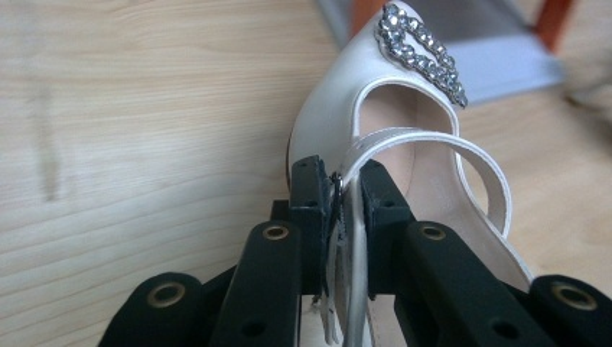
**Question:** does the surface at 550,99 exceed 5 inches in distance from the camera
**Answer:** Yep.

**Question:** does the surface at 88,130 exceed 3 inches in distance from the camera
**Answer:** Yep.

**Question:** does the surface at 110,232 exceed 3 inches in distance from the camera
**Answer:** Yep.

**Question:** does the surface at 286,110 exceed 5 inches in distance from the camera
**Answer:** Yep.

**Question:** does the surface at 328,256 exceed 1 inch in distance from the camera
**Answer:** Yep.

